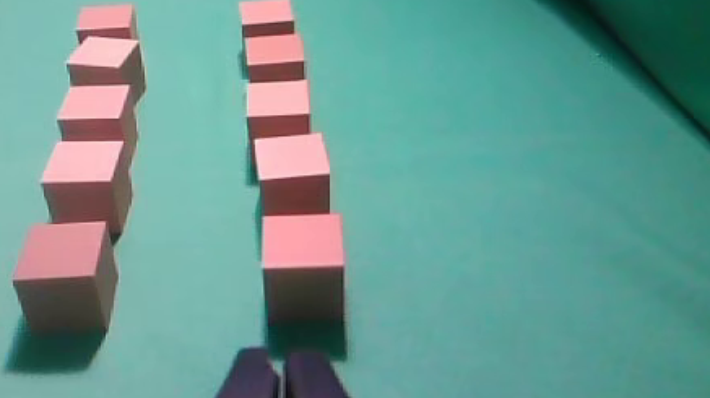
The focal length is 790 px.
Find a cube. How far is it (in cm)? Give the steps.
Location: (67, 276)
Opposite edges: (65, 224), (65, 330)
Span in the image = 330 − 224 = 106 px
Physical span ≈ 3.9 cm
Depth = focal length × physical span / span in the image = 790 × 3.9 / 106 = 29.1 cm
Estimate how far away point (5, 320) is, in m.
0.299
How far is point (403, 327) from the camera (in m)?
0.289
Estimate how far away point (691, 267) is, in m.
0.310
